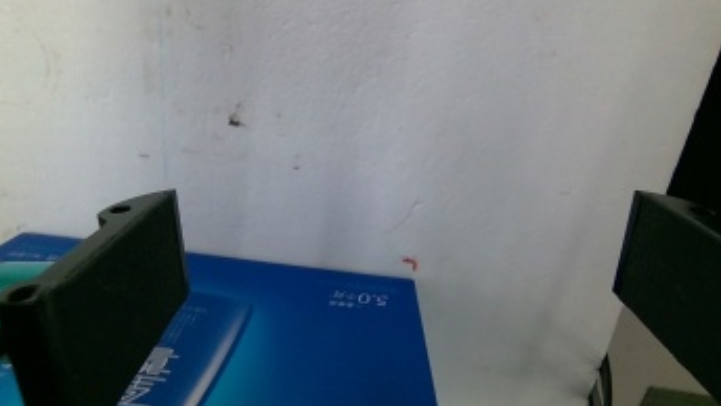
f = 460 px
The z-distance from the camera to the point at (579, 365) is 12.6 inches.
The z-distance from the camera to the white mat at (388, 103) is 9.9 inches.
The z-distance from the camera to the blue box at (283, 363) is 8.0 inches.
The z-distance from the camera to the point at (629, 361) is 44.2 inches.
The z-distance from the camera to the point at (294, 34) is 9.4 inches.
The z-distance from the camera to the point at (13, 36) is 9.4 inches.
